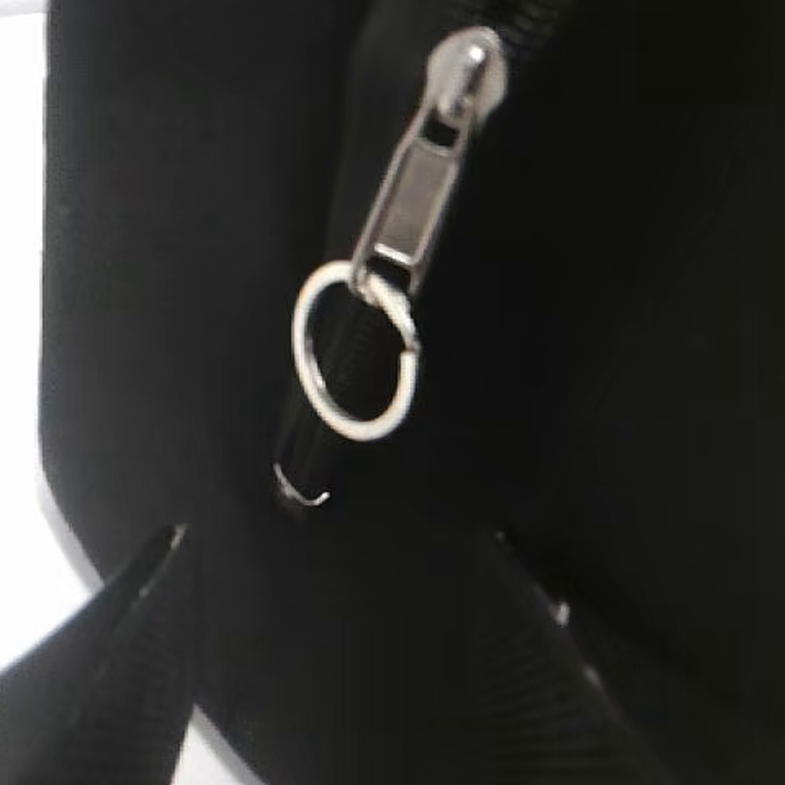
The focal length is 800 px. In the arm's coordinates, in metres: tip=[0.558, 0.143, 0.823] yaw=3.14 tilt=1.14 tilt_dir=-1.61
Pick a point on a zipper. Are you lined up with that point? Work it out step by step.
Zipper: pixel (412, 205)
Going straight down, the gripper lands at: (328, 659)
Error right in the picture: about 0.004 m
Error up in the picture: about 0.023 m
Picture right, in the arm's axes = (cos(yaw), sin(yaw)) = (cos(3.14), sin(3.14)) = (-1.000, 0.002)
Picture up, in the arm's axes = (-sin(yaw), cos(yaw)) = (-0.002, -1.000)
Move = error right * picture right + error up * picture up = 0.004 * (-1.000, 0.002) + 0.023 * (-0.002, -1.000) = (-0.004, -0.023) m
Goal = tip + move = (0.558, 0.143) + (-0.004, -0.023) = (0.554, 0.120) m
Distance to move = sqrt((-0.004)^2 + (-0.023)^2) = 0.023 m
Lined up (within 0.02 m)? 0.023 >= 0.02, so no
